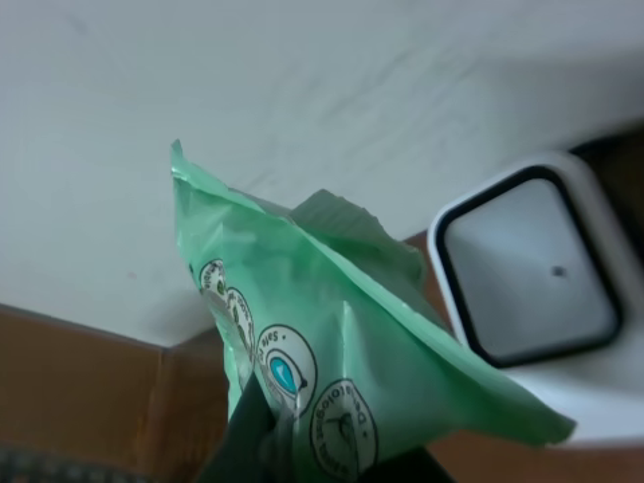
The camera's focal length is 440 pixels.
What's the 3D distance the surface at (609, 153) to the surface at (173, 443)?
67.1 centimetres
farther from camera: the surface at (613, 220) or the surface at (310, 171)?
the surface at (310, 171)
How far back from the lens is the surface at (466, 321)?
22.4 centimetres
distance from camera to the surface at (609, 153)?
27.5 centimetres
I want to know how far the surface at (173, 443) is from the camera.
66.2 centimetres
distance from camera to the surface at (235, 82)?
25.9 centimetres
